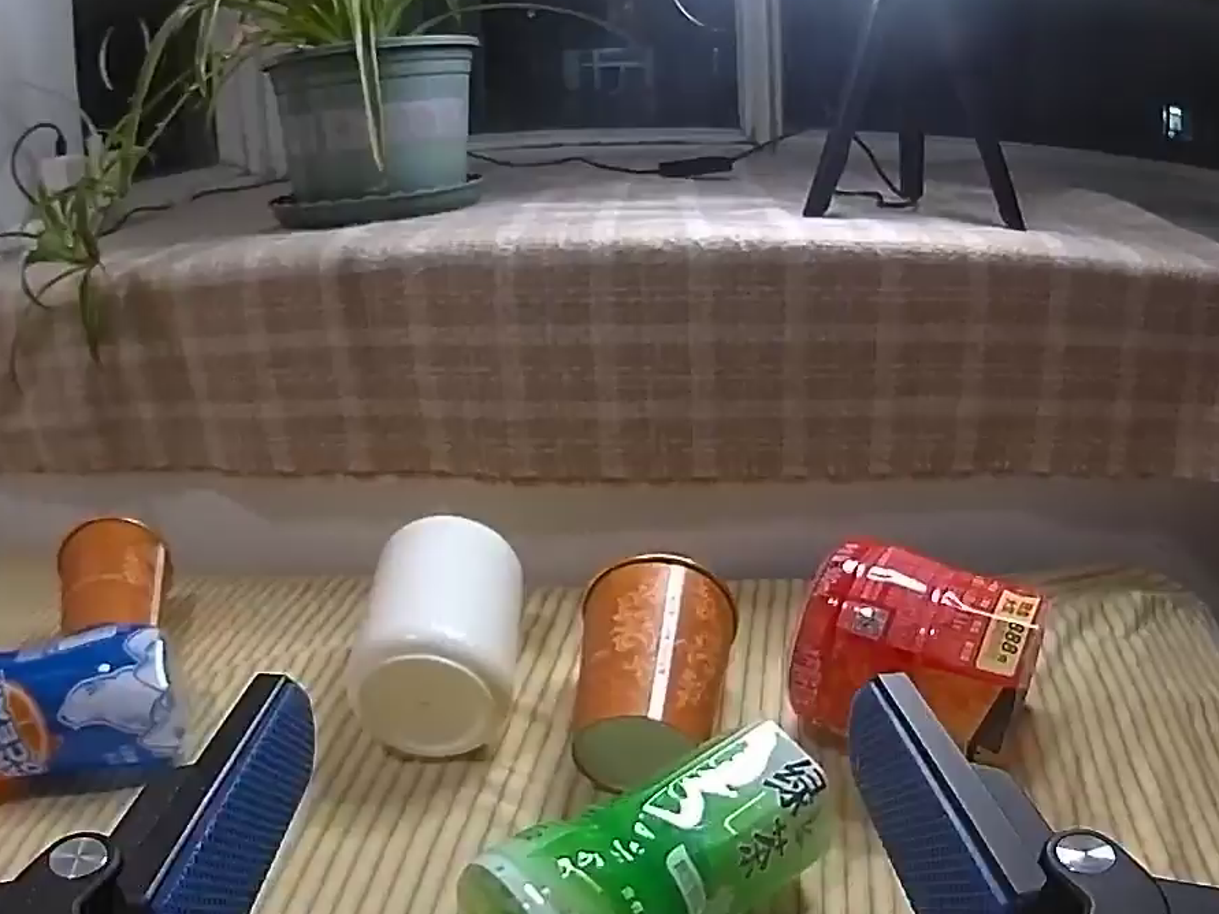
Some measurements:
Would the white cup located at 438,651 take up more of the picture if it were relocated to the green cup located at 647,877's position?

Yes

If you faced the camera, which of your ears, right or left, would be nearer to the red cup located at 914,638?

Left

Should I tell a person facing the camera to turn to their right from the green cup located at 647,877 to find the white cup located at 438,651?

Yes

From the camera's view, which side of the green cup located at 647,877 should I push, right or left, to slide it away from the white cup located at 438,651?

Left

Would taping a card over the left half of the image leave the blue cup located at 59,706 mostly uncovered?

No

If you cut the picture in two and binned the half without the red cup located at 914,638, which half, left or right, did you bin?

Left

